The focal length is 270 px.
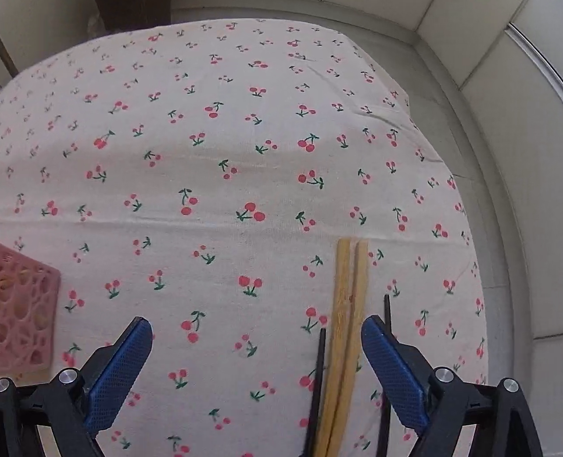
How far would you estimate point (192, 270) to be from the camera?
5.90 inches

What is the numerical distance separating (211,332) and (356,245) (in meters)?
0.106

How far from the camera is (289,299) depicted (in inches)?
6.06

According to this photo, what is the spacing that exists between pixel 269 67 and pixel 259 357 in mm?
236

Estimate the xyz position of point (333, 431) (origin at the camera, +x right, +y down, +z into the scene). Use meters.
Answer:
(0.034, 0.120, 0.126)

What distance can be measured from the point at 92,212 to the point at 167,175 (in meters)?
0.059

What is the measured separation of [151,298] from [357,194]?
0.498 feet

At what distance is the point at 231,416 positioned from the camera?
0.403 ft

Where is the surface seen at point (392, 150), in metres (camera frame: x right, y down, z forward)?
(0.095, -0.067, 0.211)

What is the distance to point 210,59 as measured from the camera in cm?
21.4

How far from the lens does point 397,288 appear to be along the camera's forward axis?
16.9cm

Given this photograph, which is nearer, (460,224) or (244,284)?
(244,284)

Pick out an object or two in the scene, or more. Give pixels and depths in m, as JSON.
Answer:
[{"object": "cherry-print cloth", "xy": [215, 158], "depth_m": 0.172}, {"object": "black chopstick", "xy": [314, 399], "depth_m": 0.134}]

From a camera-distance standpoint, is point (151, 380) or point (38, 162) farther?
point (38, 162)

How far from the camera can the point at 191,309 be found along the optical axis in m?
0.142

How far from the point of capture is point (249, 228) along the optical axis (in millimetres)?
164

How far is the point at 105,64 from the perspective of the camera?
19.7 centimetres

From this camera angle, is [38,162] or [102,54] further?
[102,54]
